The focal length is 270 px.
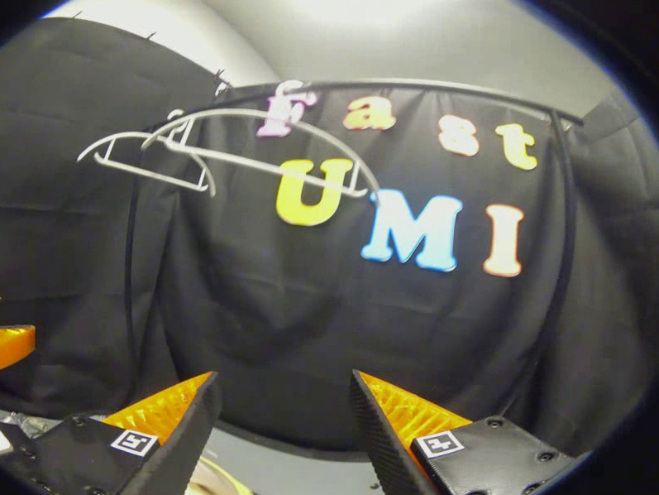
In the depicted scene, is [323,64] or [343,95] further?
[323,64]

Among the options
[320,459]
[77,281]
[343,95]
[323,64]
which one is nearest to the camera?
[77,281]

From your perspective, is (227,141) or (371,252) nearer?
(371,252)

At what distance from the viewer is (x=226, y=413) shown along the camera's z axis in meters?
0.92

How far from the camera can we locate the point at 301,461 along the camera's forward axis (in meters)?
0.79

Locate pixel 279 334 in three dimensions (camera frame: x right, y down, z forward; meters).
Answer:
(-0.183, 0.368, 0.932)

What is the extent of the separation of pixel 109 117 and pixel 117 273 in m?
0.76

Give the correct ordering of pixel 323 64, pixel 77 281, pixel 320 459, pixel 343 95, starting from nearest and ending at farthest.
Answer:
1. pixel 77 281
2. pixel 320 459
3. pixel 343 95
4. pixel 323 64

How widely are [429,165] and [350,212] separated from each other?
387 mm

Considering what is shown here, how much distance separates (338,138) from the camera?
1.04 m

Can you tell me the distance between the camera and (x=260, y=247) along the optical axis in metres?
1.00

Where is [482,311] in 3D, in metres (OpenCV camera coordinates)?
(0.566, 0.246, 0.827)

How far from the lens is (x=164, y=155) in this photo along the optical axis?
105.4 cm

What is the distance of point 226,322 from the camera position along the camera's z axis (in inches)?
38.27

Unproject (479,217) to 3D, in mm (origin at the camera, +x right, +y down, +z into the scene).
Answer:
(570, -135, 882)

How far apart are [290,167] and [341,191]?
25.6cm

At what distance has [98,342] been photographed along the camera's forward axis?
2.431ft

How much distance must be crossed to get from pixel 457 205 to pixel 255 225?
2.580 ft

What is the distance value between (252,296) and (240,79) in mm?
2755

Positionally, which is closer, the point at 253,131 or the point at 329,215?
the point at 329,215

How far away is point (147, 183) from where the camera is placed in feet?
3.24

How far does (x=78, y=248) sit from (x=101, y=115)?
0.62 m

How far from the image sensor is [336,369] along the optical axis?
87.5cm
